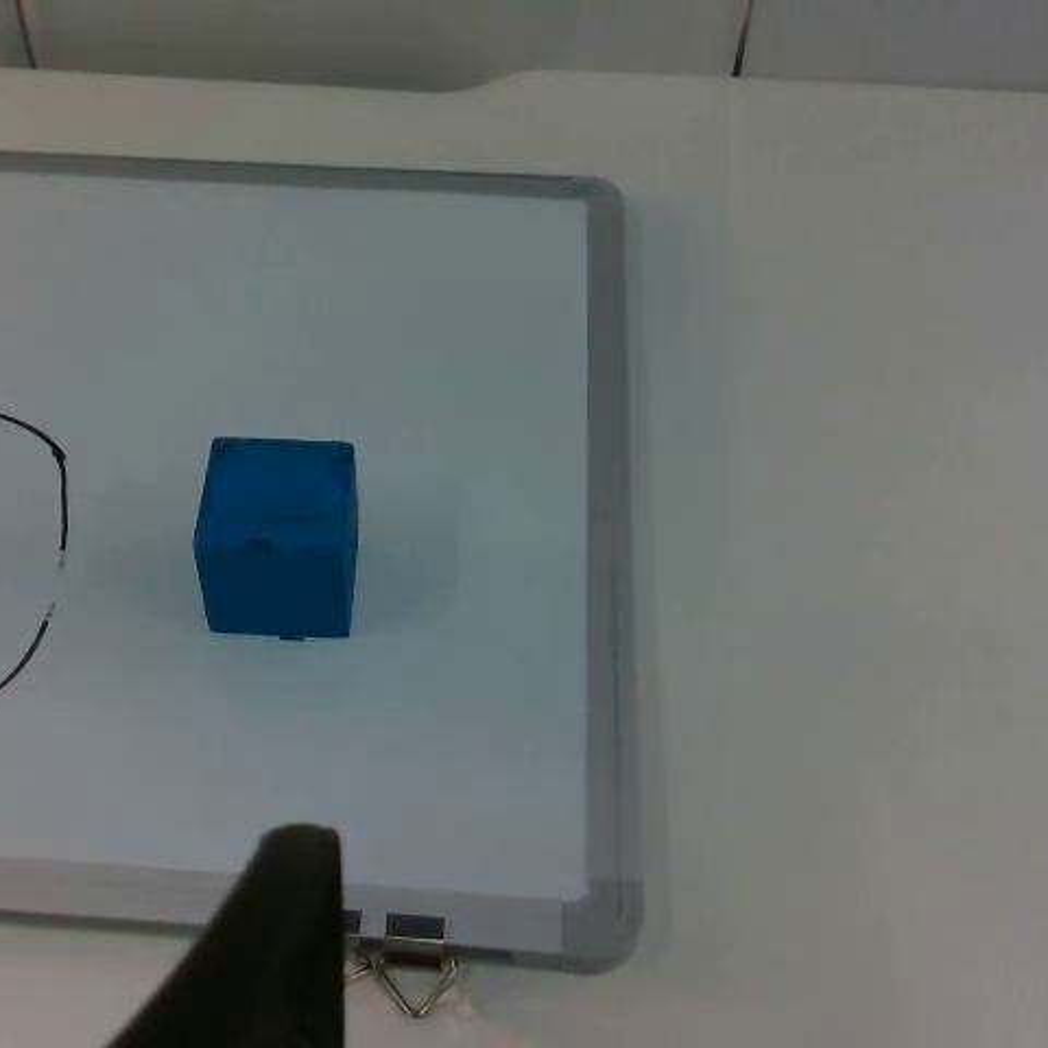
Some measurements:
In this image, the depth of the blue cube located at (278, 538) is roughly 42.6 cm.
To grasp the blue cube located at (278, 538), the gripper must open about 5.3 cm.
